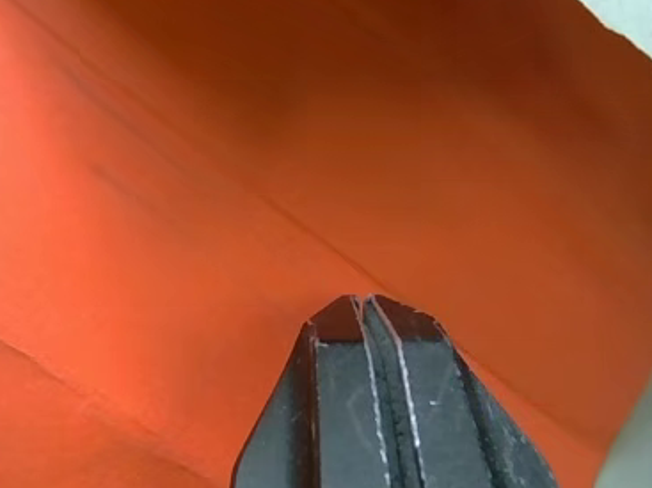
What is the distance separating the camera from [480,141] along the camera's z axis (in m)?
0.123

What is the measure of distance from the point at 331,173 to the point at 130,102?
0.033 m

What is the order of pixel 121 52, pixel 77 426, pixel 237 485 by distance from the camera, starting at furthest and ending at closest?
pixel 121 52, pixel 77 426, pixel 237 485

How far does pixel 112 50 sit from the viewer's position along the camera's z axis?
10.8cm

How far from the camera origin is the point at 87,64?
105 mm

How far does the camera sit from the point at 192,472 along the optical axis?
0.291 ft

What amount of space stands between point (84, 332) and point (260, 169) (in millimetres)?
37

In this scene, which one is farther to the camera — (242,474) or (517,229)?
(517,229)

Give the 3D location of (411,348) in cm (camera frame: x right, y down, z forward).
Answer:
(0.9, 1.1, 7.3)

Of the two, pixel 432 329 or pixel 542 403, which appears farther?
pixel 542 403

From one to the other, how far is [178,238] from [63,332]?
2.1 centimetres

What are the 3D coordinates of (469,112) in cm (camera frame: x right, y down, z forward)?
(2.5, -2.3, 12.4)

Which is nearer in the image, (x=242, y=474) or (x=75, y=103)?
(x=242, y=474)

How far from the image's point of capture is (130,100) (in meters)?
0.105

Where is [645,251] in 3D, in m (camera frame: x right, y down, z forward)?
(0.059, 0.001, 0.130)

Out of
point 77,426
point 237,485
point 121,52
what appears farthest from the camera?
point 121,52

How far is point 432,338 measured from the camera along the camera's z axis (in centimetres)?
7.5

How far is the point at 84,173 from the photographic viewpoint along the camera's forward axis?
3.94 inches

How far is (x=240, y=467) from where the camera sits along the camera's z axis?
0.208 feet

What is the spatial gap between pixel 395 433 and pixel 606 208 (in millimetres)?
80

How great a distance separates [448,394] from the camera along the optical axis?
0.225ft

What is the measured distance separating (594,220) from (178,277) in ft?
0.242
